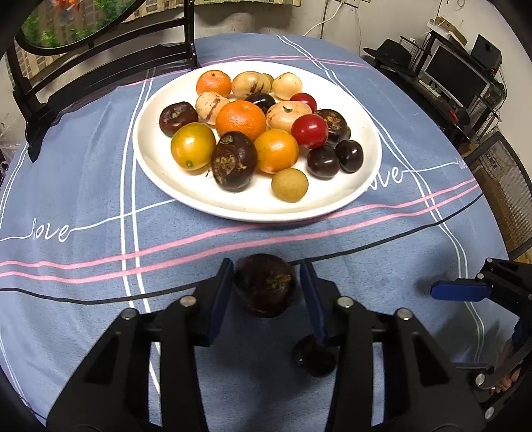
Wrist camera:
The physical width of the tan round fruit at pixel (289, 183) comes out to 1.1 inches.
The camera depth at the tan round fruit at pixel (289, 183) is 5.8 inches.
Measured from the camera, the big dark chestnut-like fruit at pixel (233, 159) is 5.5 inches away.
From the lens, the white plate at pixel (255, 204) is about 6.2 inches away.
